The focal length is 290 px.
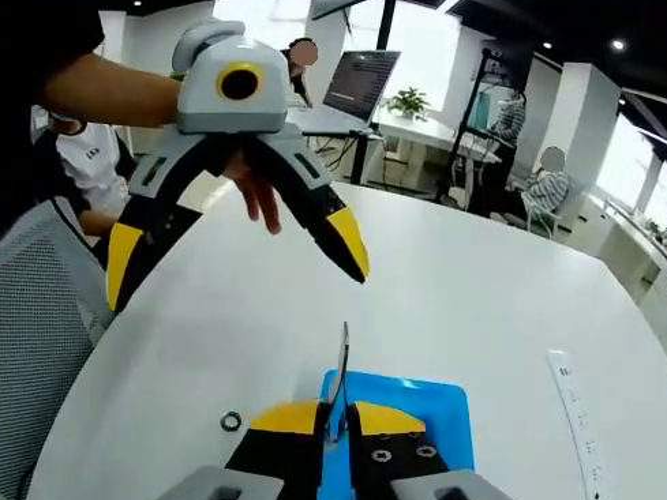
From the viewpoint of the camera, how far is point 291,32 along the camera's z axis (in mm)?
3060

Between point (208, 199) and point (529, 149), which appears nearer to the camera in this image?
point (208, 199)

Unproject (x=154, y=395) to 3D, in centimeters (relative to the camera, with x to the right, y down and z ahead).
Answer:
(-16.7, 13.1, 20.3)

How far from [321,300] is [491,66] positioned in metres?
1.862

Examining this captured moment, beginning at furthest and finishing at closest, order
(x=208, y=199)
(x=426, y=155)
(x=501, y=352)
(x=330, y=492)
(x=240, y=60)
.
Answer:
(x=426, y=155) > (x=208, y=199) > (x=501, y=352) > (x=330, y=492) > (x=240, y=60)

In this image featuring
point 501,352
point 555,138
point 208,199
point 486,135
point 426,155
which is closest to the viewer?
point 501,352

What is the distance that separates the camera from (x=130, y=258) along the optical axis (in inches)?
5.21

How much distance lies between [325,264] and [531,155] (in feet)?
14.399

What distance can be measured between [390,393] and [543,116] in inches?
182.87

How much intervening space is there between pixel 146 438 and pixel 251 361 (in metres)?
0.132

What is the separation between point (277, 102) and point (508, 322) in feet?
1.346

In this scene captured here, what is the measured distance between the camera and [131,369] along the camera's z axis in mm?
217

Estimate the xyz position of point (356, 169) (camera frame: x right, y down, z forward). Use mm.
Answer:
(78, -276, 958)

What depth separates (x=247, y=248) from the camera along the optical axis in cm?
41.5

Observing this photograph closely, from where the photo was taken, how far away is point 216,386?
0.753ft

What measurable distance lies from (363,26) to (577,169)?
3.475m

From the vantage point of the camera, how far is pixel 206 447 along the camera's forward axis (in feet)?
0.584

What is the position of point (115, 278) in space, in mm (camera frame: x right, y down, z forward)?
(-122, 13, 127)

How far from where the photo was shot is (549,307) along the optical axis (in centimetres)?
41.2

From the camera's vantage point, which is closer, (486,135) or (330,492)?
(330,492)

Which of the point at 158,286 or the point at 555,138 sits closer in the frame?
the point at 158,286

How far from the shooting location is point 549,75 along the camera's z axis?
107.82 inches

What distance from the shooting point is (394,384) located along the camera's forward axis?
20.9 cm
